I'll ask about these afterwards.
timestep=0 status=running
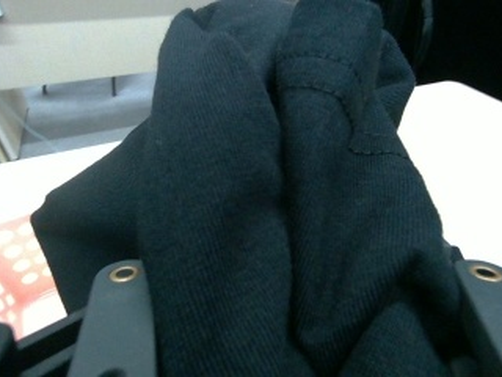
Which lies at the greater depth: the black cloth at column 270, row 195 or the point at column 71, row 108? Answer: The point at column 71, row 108.
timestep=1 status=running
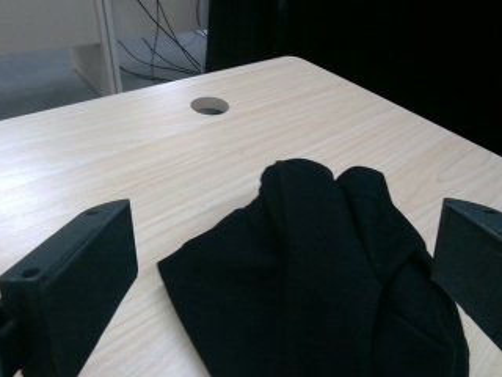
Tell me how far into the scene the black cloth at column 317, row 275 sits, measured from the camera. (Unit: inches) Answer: 6.0 inches.
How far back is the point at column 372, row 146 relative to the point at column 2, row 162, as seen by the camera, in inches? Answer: 3.6 inches.
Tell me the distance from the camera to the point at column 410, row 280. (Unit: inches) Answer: 5.9 inches.
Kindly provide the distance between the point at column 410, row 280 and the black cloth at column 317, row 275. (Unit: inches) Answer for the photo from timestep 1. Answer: 1.6 inches.
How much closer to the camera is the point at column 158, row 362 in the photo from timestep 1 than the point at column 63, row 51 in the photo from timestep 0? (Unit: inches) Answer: 50.8 inches.
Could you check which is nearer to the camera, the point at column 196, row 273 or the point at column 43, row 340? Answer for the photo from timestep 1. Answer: The point at column 43, row 340.
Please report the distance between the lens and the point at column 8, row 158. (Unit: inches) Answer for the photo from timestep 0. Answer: 66.0 inches.
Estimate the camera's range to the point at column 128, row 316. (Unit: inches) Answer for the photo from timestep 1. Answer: 8.8 inches.
